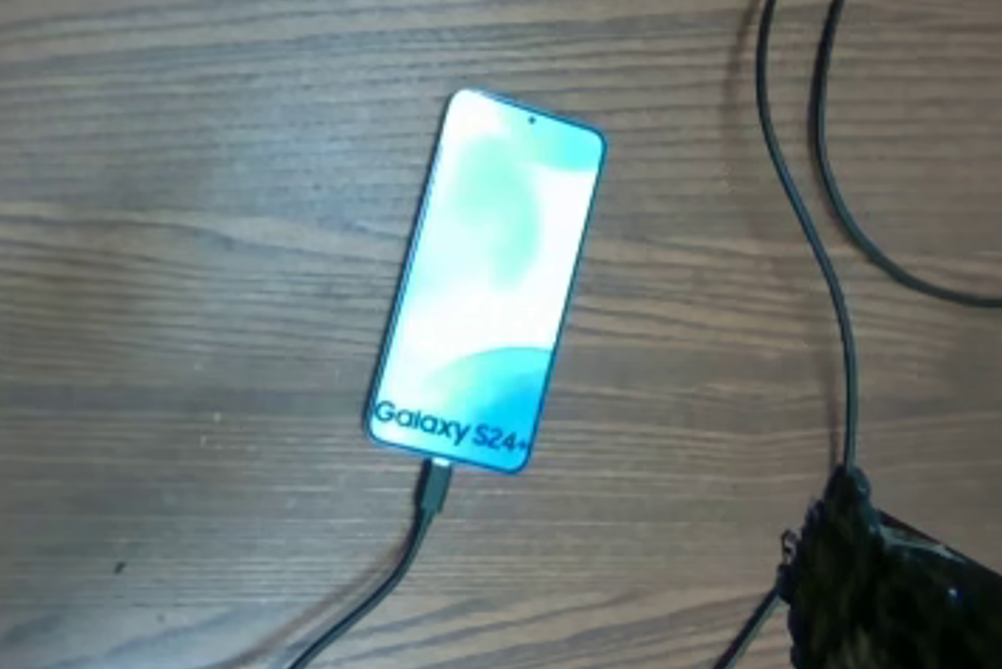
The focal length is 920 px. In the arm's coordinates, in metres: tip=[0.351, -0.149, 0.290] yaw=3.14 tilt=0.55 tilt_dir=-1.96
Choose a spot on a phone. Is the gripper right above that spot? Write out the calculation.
Phone: pixel (517, 165)
Spot straight below the gripper: (215, 333)
Gap right in the picture ≈ 0.130 m
Gap up in the picture ≈ 0.074 m
Picture right, in the arm's axes = (cos(yaw), sin(yaw)) = (cos(3.14), sin(3.14)) = (-1.000, 0.002)
Picture up, in the arm's axes = (-sin(yaw), cos(yaw)) = (-0.002, -1.000)
Move = gap right * picture right + gap up * picture up = 0.130 * (-1.000, 0.002) + 0.074 * (-0.002, -1.000) = (-0.130, -0.074) m
Goal = tip + move = (0.351, -0.149) + (-0.130, -0.074) = (0.221, -0.223) m
Length of the move = sqrt((-0.130)^2 + (-0.074)^2) = 0.150 m
Lined up (within 0.02 m)? 0.150 >= 0.02, so no
